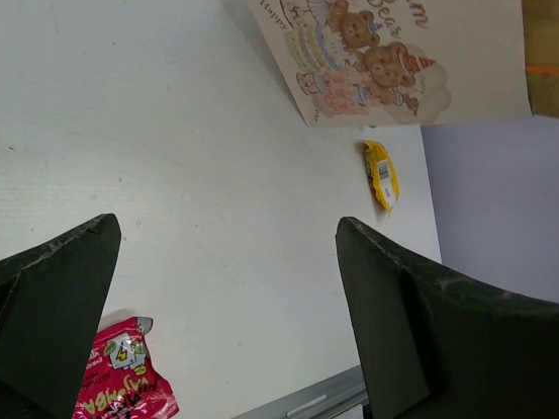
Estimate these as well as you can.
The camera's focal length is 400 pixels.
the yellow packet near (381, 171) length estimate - 11.8 centimetres
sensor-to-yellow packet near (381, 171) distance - 64.6 centimetres
